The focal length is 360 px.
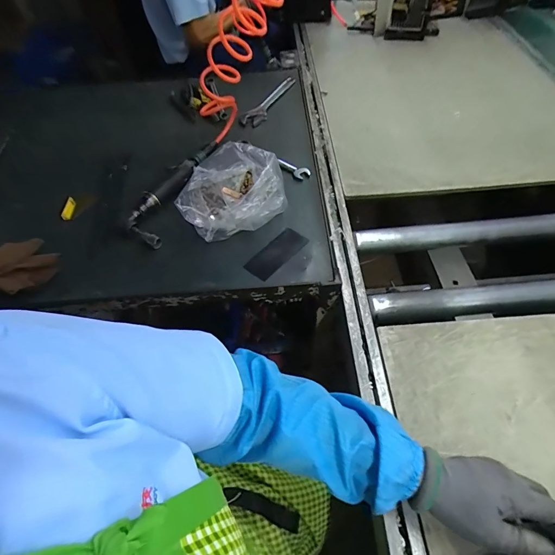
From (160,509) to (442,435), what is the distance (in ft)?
1.30

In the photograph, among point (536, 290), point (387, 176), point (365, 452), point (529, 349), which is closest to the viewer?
point (365, 452)

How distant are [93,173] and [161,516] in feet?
2.73

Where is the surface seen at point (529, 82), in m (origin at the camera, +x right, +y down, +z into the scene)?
(0.625, -0.485, 0.886)

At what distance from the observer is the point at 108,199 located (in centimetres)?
88.9

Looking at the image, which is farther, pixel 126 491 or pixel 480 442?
pixel 480 442

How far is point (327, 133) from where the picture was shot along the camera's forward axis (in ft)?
2.82

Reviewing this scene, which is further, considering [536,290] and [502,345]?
[536,290]

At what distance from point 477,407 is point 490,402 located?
0.02m

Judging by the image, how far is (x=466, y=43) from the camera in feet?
3.43

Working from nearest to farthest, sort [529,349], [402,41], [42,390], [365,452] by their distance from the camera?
[42,390] → [365,452] → [529,349] → [402,41]

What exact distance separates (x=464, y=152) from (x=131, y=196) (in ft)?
2.53

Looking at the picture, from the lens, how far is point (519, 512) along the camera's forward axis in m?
0.33

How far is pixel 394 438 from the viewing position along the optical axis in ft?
1.17

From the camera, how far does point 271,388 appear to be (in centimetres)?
35.8

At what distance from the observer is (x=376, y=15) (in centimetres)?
107.9

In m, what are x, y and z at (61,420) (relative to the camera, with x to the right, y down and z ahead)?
(-0.108, 0.071, 0.177)

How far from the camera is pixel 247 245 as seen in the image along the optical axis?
648mm

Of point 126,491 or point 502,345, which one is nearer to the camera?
point 126,491

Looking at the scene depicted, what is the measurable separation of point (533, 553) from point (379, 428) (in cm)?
16.6

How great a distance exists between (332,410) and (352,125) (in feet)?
2.32

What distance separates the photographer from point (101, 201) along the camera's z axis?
0.89 meters

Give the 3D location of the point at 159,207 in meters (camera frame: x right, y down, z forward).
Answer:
(-0.233, -0.140, 0.708)
